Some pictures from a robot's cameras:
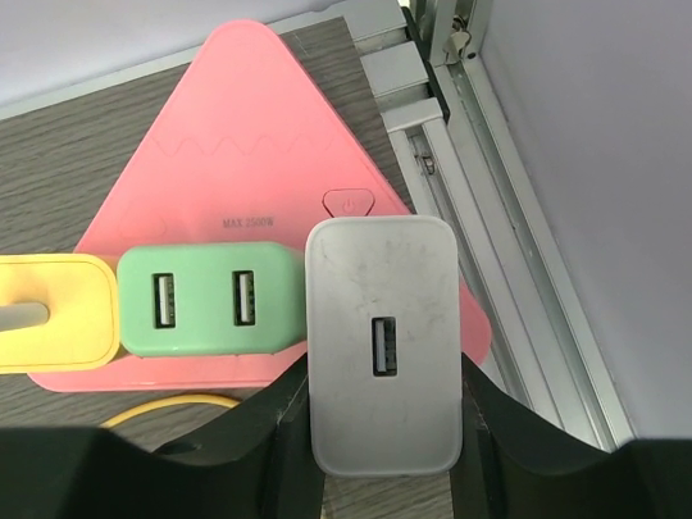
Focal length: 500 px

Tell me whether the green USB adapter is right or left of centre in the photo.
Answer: left
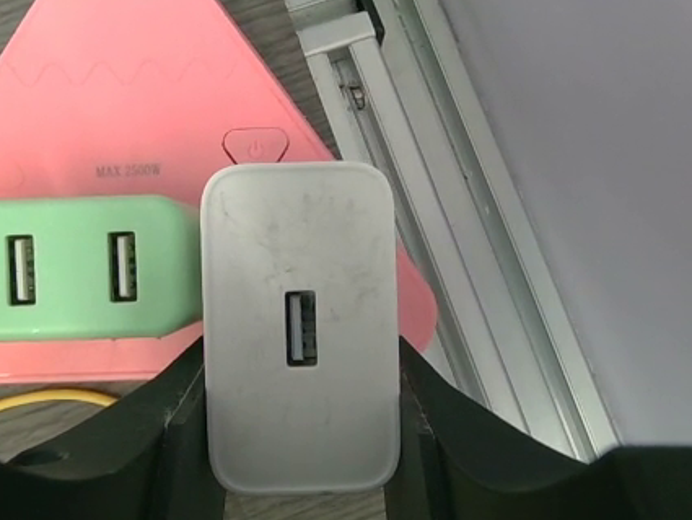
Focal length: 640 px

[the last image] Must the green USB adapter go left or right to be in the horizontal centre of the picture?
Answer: right
